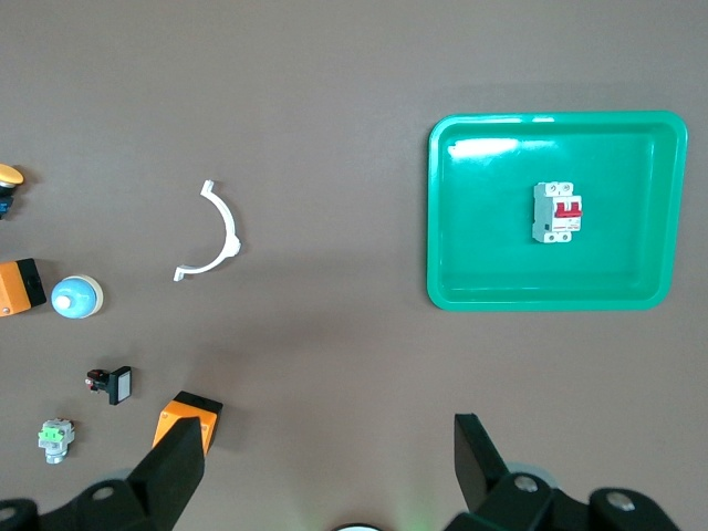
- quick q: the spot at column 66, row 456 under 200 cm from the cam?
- Yes
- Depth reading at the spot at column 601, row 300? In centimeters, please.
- 59.0 cm, roughly.
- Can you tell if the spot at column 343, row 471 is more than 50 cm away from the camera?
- Yes
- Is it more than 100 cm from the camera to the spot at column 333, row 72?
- No
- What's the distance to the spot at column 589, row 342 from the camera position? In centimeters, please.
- About 62.6 cm.
